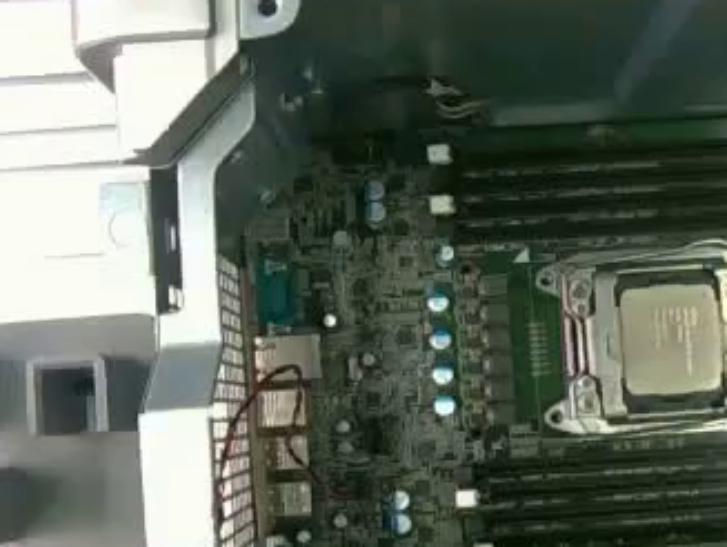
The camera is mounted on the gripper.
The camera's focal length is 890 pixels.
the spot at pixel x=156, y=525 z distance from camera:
0.20 meters
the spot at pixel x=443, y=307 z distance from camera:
0.35 meters
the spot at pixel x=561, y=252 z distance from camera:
0.36 meters
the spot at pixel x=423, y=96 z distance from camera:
0.33 meters
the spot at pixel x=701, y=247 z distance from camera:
0.35 meters
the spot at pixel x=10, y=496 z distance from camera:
0.36 meters
